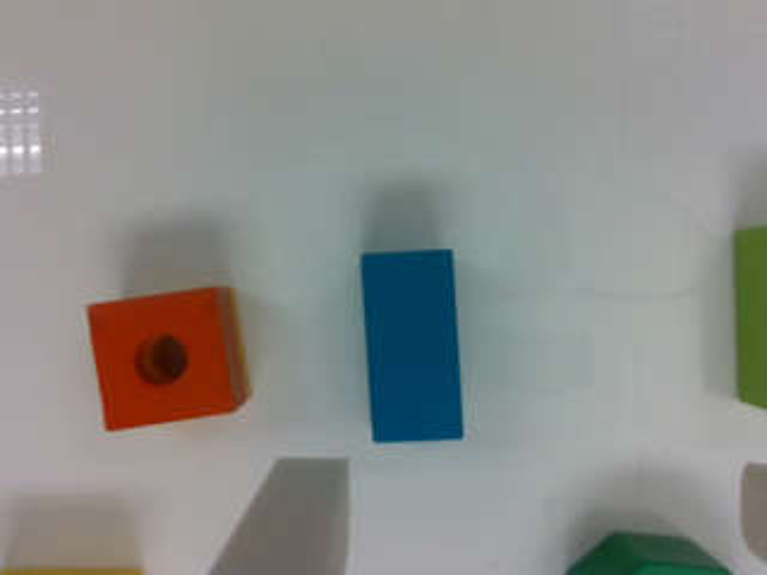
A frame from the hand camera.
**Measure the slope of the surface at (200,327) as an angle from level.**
0°

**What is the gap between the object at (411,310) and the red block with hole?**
0.041 m

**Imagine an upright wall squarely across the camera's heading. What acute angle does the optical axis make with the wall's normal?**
90°

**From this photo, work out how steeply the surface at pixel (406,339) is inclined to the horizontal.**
0°

